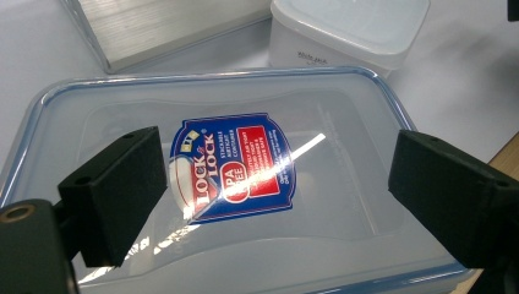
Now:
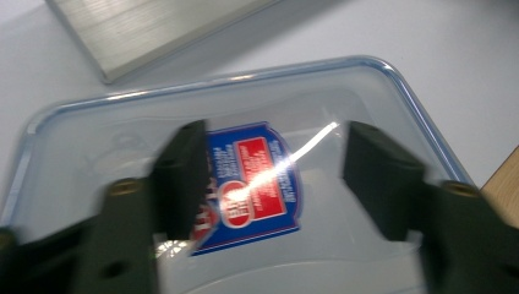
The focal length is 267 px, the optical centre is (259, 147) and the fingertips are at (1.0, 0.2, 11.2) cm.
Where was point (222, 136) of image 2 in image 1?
[224, 122]
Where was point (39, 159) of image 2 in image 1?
[46, 127]
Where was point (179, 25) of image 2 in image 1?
[184, 25]
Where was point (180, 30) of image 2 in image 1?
[185, 30]
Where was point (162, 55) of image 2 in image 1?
[166, 51]
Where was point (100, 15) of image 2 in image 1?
[109, 9]
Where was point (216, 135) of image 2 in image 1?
[219, 120]
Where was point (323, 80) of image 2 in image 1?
[319, 83]
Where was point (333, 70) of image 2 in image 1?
[328, 75]
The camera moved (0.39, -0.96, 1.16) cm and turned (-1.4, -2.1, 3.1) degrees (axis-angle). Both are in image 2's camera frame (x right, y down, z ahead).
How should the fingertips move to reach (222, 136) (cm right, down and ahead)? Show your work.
Same point in image 1: (224, 122)
Lens distortion: small
Without the rotation = (224, 122) rotated by (1.4, 2.1, -3.1) degrees = (232, 117)
Disparity in y = 117 - 136 = -19 px
Pixels from centre = 117 - 147 = -30 px
Depth = (focal length * move down - pixels from centre * move ahead) / disparity = (267 * (-0.96) - (-30) * 1.16) / (-19) = (-256.32 - (-34.8)) / (-19) = -221.52 / (-19) = 11.7 cm
Right of the camera = (x - centre x) * depth / focal length = (222 - 259) * 11.7 / 267 = -1.6 cm
Down from the camera = (y - centre y) * depth / focal length = (136 - 147) * 11.7 / 267 = -0.5 cm
From the fingertips = (right, down, depth) - fingertips = (-1.6, -0.5, 11.7) - (1.0, 0.2, 11.2) = (-2.6, -0.7, 0.5) cm
Between the fingers? maybe
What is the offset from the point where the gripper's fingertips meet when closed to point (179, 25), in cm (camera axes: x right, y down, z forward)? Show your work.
Same point in image 1: (184, 25)
Lens distortion: small
Without the rotation = (184, 25) rotated by (1.4, 2.1, -3.1) degrees = (187, 22)
Disparity in x = 187 - 179 = 8 px, too small to triangulate
Depth by eye ≈ 24.4 cm
Right of the camera ≈ -7.4 cm
Down from the camera ≈ -11.3 cm
From the fingertips = (right, down, depth) - fingertips = (-7.4, -11.3, 24.4) - (1.0, 0.2, 11.2) = (-8.4, -11.5, 13.2) cm
Between the fingers? no
